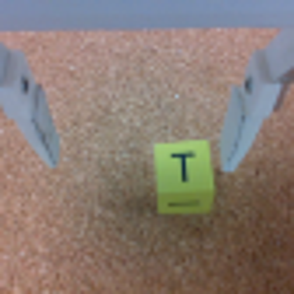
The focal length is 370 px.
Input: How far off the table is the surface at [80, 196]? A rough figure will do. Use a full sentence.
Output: The surface at [80, 196] is 0 cm above the table.
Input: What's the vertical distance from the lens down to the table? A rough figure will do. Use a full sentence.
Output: The lens's height over the table is 23 cm.
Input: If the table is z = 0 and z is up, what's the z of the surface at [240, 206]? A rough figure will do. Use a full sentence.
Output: Relative to the table, the height of the surface at [240, 206] is 0 cm.
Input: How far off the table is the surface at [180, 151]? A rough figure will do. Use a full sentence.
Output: Relative to the table, the height of the surface at [180, 151] is 3 cm.
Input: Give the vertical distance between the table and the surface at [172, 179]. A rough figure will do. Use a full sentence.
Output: The surface at [172, 179] is 3 cm above the table.
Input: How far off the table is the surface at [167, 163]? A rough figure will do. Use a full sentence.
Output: Relative to the table, the height of the surface at [167, 163] is 3 cm.
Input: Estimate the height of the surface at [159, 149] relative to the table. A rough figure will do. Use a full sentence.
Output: Measured up from the table, the surface at [159, 149] is at 3 cm.
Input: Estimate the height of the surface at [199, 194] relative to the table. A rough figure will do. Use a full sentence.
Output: Measured up from the table, the surface at [199, 194] is at 3 cm.
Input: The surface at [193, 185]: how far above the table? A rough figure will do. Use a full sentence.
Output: Relative to the table, the height of the surface at [193, 185] is 3 cm.
